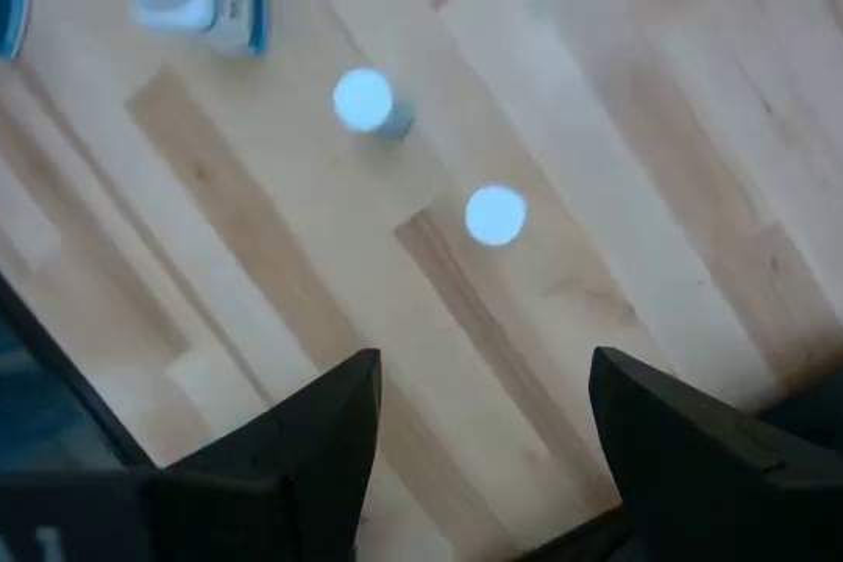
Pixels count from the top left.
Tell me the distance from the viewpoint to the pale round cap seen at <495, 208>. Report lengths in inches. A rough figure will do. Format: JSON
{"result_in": 9}
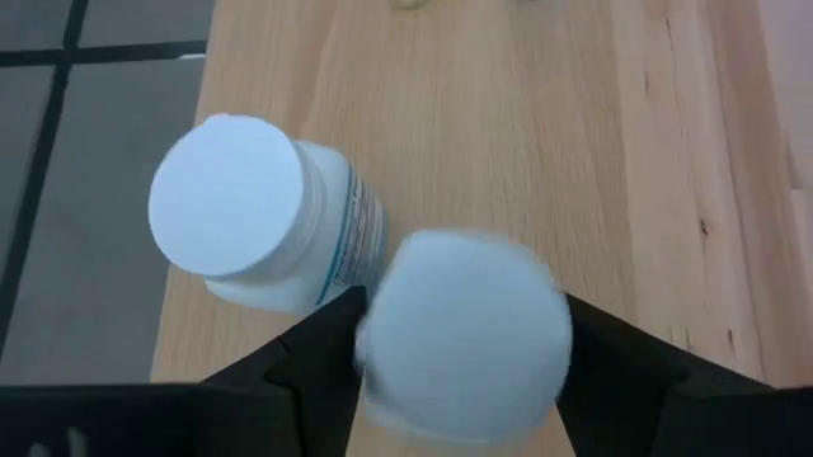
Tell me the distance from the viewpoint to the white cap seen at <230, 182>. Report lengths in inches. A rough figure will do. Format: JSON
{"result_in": 4}
